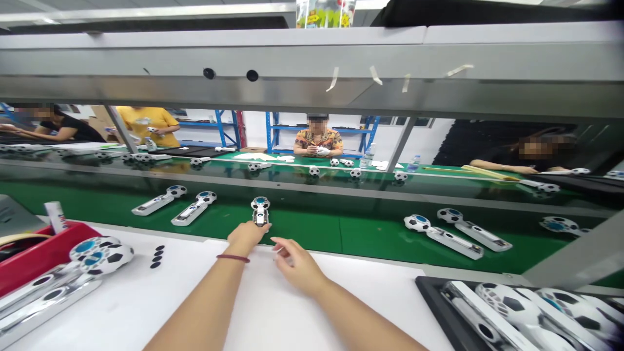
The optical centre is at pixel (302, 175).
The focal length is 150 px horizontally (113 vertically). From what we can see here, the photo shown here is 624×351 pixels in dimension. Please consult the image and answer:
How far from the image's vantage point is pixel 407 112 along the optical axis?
86.6 cm

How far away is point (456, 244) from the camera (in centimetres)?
40.7

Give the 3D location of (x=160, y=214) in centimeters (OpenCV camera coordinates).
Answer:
(-47.4, 17.1, 51.2)

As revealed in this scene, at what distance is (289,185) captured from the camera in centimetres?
80.2

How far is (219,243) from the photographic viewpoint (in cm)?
39.8

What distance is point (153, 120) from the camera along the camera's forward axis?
1.572m

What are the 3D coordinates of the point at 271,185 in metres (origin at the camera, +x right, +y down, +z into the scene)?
(-0.156, 0.061, 0.780)

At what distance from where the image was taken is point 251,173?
100.4 cm

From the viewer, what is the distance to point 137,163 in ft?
3.762

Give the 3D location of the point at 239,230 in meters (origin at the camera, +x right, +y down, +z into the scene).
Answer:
(-0.151, 0.172, 0.368)

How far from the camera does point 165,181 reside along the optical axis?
168.5 cm

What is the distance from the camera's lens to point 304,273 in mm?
270
